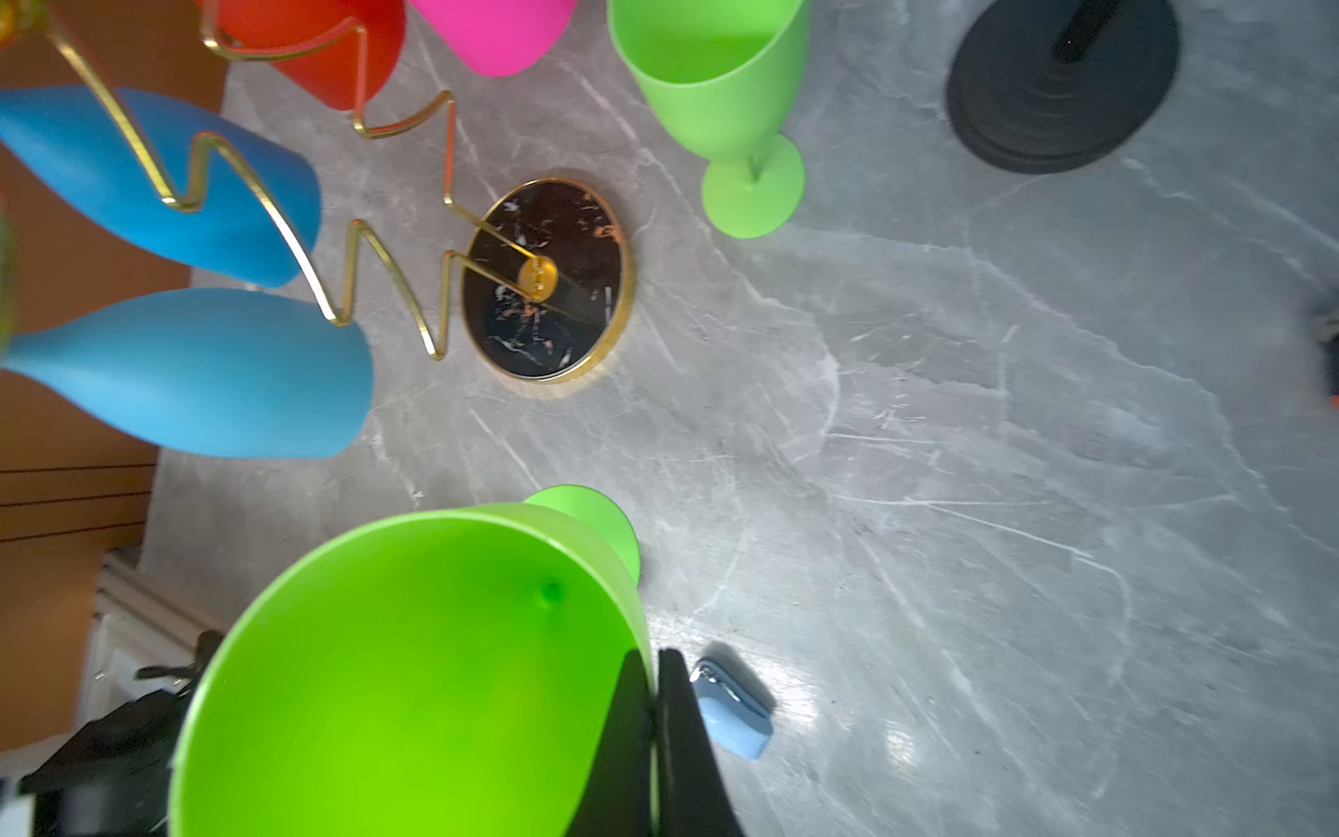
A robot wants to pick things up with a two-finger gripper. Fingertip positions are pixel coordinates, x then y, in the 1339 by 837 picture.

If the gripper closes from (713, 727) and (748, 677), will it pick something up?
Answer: Yes

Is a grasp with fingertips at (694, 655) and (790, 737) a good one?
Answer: Yes

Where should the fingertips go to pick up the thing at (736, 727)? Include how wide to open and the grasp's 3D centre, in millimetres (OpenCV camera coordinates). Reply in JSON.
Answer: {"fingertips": [[697, 659], [773, 751]], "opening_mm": 71, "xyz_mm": [55, 192, 323]}

